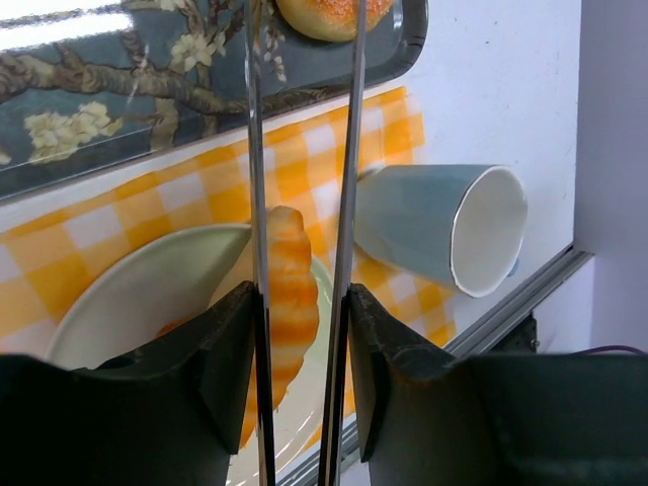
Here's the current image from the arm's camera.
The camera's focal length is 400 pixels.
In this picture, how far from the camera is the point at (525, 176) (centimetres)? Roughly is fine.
47 centimetres
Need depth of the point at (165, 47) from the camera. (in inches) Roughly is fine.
8 inches
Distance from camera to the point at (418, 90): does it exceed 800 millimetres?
No
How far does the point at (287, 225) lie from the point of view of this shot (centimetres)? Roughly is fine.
24 centimetres
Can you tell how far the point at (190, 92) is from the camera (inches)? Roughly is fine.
9 inches
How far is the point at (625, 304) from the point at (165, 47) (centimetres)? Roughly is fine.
75 centimetres
